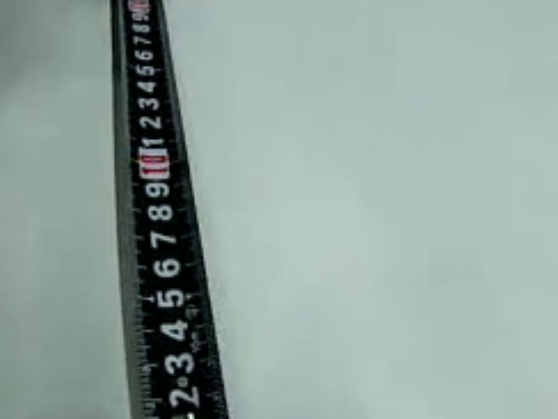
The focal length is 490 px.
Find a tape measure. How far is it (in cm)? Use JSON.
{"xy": [184, 415], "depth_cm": 12.5}
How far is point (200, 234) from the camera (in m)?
0.16
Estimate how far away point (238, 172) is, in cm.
17.6
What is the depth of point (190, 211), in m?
0.16
